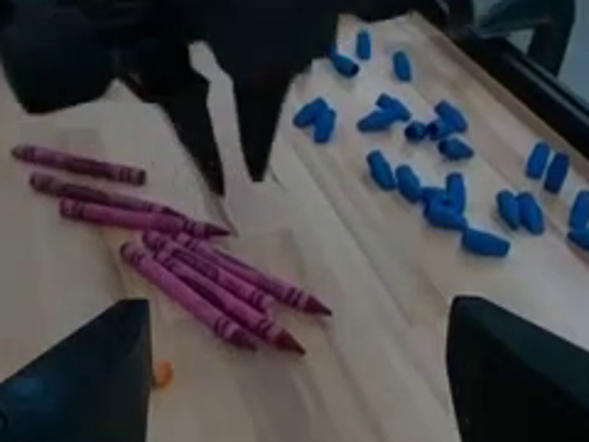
<question>If I'm looking through this camera, how far away is the surface at [106, 433]?</question>
<answer>about 79 mm</answer>
<question>If I'm looking through this camera, how far away is the surface at [573, 305]?</question>
<answer>about 414 mm</answer>
<question>If I'm looking through this camera, how far away is the surface at [60, 82]?</question>
<answer>about 315 mm</answer>
<question>If I'm looking through this camera, how far away is the surface at [357, 268]?</question>
<answer>about 418 mm</answer>
